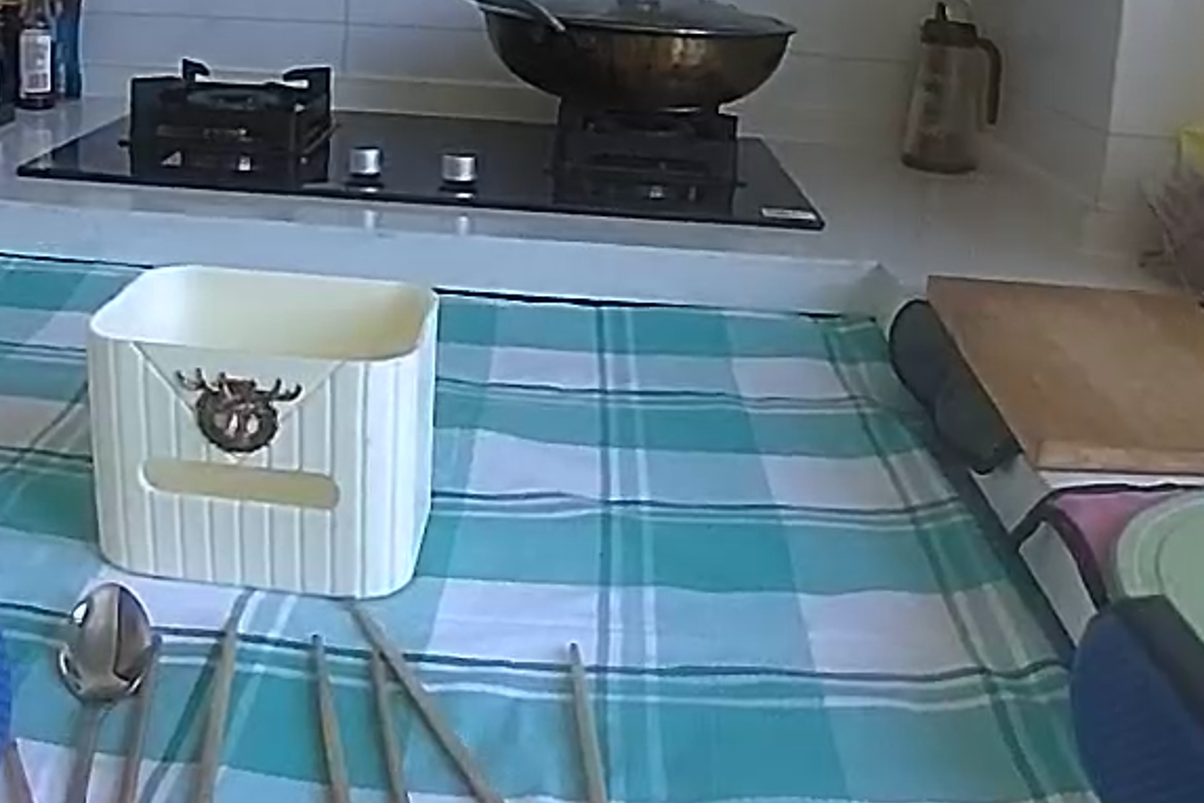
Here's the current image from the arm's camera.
Q1. Suppose the cream ribbed utensil box seen at 259,408 moved straight down the image without any sideways drift. Would it end up in the right half of the frame?
A1. no

Q2. To slide the cream ribbed utensil box seen at 259,408 toward the centre of the photo, which side of it should I push, right or left?
A2. left

